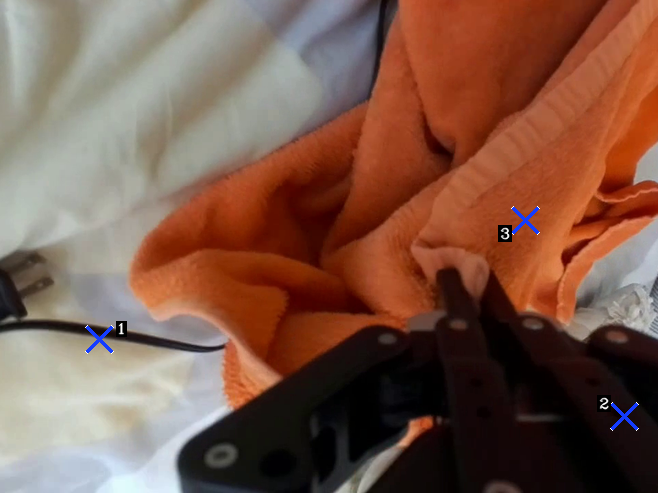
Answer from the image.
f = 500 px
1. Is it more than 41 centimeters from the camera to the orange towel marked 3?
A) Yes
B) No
B) No
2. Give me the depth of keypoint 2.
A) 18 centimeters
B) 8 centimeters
B) 8 centimeters
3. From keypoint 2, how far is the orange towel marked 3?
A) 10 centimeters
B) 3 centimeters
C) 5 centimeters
A) 10 centimeters
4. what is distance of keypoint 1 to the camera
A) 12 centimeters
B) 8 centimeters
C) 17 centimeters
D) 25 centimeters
D) 25 centimeters
